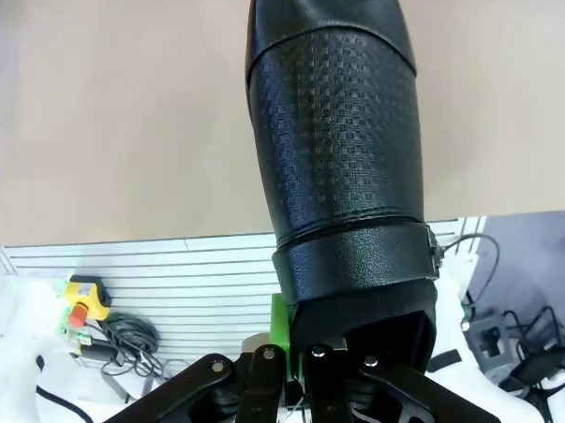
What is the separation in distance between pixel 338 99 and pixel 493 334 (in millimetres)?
2311

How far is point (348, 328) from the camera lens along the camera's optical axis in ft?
0.340

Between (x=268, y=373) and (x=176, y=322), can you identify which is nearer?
(x=268, y=373)

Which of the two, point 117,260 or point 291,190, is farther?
point 117,260

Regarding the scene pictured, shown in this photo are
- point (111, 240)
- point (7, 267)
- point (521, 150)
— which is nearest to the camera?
point (521, 150)

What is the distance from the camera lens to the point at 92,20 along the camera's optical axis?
237 millimetres

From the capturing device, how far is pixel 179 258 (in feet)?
1.935

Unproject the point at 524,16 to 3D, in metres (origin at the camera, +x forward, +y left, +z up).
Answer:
(0.226, -0.230, 0.190)

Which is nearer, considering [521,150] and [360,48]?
[360,48]

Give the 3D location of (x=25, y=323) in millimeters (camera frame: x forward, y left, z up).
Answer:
(545, 546, -232)

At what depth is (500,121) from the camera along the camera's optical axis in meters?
0.293

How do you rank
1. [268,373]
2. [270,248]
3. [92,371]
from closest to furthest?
1. [268,373]
2. [270,248]
3. [92,371]

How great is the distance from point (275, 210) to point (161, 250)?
0.509m

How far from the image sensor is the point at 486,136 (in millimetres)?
304

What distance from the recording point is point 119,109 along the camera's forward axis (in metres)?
0.291

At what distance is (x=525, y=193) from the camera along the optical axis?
344 mm

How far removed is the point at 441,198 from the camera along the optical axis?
0.350 metres

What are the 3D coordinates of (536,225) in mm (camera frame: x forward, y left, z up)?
(1474, -1369, -65)

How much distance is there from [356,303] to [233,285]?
548mm

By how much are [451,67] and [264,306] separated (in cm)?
54.6

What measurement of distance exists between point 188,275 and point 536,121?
1.969 ft

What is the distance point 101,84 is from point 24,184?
0.599ft

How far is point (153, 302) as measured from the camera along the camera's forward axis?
666mm
